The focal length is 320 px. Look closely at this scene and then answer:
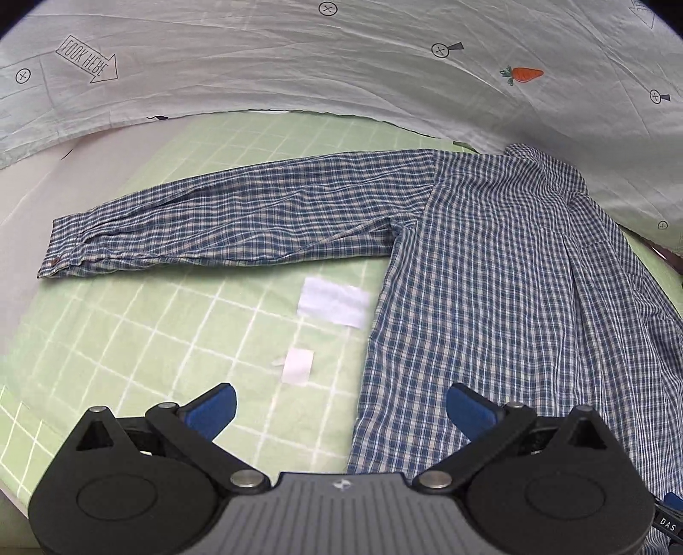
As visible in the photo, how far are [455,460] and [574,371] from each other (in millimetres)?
295

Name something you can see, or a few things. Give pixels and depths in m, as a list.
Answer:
- shirt [504, 273]: 0.319 m
- printed sheet [298, 77]: 0.419 m
- grid-patterned sheet [127, 341]: 0.217 m

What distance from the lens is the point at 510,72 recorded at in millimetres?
351

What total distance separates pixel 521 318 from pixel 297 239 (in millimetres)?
235

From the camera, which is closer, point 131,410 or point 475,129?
point 131,410

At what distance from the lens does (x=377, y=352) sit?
24.4 cm

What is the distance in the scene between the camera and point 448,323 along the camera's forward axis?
0.271m

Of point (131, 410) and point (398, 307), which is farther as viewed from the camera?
point (398, 307)

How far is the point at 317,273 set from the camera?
280 mm

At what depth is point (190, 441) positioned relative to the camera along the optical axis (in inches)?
2.77

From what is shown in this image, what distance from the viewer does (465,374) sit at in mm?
248

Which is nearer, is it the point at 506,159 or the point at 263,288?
the point at 263,288

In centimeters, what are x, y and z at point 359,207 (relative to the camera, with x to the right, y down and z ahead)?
(1.7, -11.0, 33.0)

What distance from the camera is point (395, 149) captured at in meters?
0.422

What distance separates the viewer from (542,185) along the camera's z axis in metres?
0.405

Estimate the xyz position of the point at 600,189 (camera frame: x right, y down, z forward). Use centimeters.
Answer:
(51.1, -23.9, 44.3)

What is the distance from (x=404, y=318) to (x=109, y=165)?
453mm

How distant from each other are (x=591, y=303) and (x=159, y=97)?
724 mm
